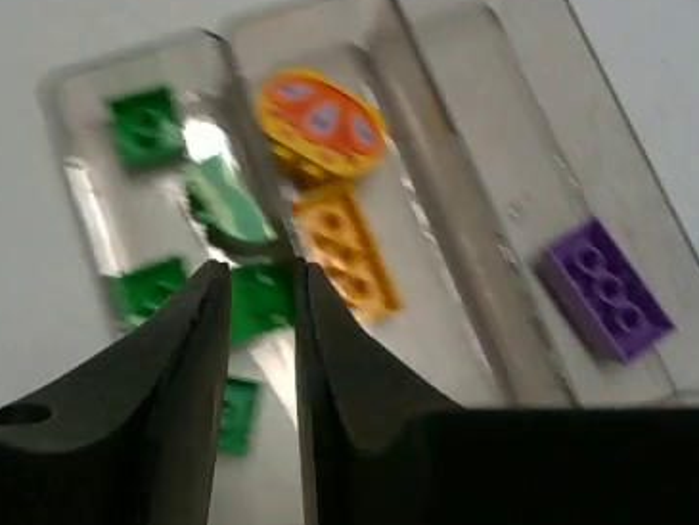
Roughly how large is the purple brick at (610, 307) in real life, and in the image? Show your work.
True size ≈ 6.3 cm
Opposite edges: (563, 238), (642, 353)
Size in the image = √((642 - 563)² + (353 - 238)²) = 140 px
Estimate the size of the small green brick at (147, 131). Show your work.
True size ≈ 3.5 cm
Opposite edges: (138, 92), (155, 164)
Size in the image = √((155 - 138)² + (164 - 92)²) = 74 px
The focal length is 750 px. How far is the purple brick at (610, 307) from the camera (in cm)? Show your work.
Distance from the camera = focal length · true size / size in the image = 750 · 6.3 / 140 = 33.8 cm
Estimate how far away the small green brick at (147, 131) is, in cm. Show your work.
Distance from the camera = focal length · true size / size in the image = 750 · 3.5 / 74 = 35.5 cm
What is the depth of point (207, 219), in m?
0.333
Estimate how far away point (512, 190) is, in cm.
37.8
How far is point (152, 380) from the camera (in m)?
0.087
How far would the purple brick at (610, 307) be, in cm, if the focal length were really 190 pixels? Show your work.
Distance from the camera = focal length · true size / size in the image = 190 · 6.3 / 140 = 8.6 cm
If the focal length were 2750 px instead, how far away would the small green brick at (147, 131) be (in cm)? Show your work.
Distance from the camera = focal length · true size / size in the image = 2750 · 3.5 / 74 = 130.1 cm
